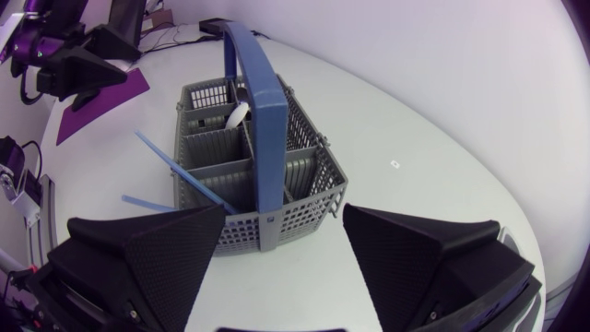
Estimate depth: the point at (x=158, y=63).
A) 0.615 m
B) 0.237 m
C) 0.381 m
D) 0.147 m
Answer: A
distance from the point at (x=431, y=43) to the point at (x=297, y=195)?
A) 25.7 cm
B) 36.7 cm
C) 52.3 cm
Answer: C
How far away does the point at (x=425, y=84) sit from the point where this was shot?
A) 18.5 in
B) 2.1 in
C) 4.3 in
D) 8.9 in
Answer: A
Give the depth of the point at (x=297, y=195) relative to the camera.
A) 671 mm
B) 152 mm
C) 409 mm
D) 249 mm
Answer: D
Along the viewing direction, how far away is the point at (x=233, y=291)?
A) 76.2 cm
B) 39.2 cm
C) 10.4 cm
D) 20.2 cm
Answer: D
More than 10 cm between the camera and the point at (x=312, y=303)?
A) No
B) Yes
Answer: B
